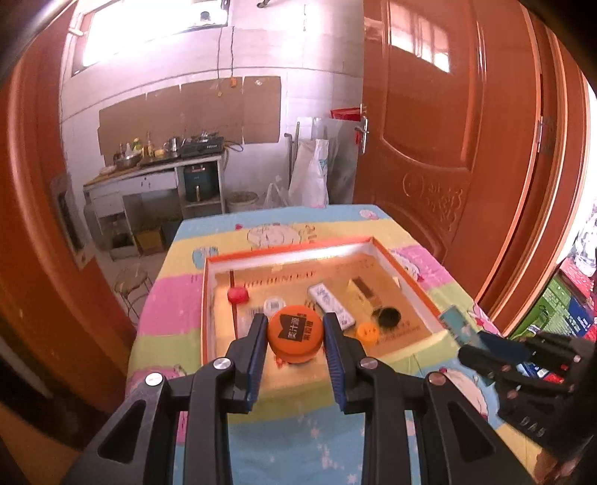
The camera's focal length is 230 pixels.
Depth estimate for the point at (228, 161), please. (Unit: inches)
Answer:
72.7 inches
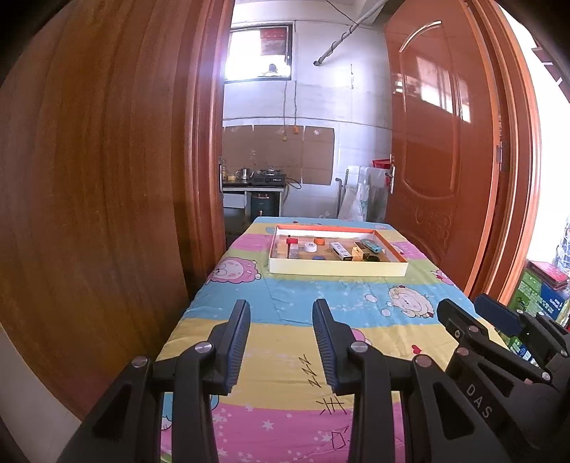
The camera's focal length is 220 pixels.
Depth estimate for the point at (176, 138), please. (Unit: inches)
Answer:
12.7 inches
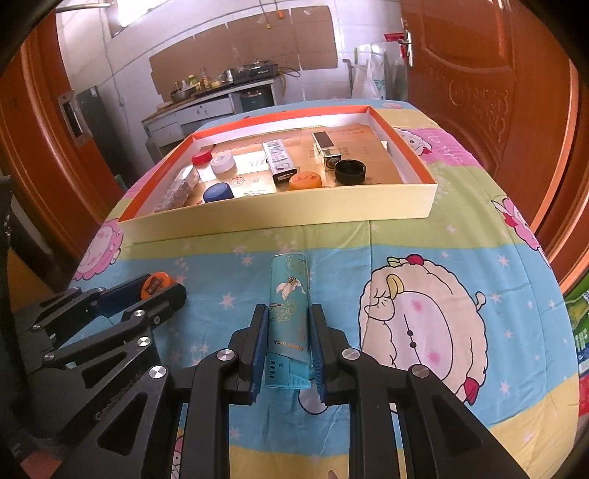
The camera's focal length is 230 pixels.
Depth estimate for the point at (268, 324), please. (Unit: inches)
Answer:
4.5 inches
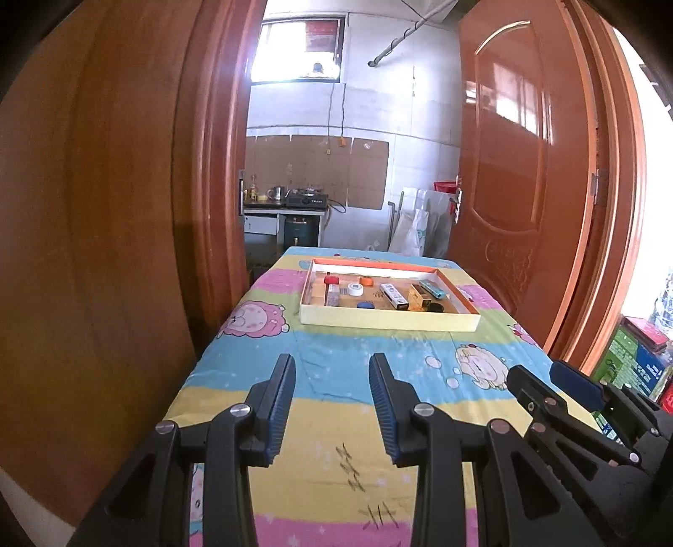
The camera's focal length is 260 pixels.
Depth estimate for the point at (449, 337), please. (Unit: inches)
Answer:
14.8 inches
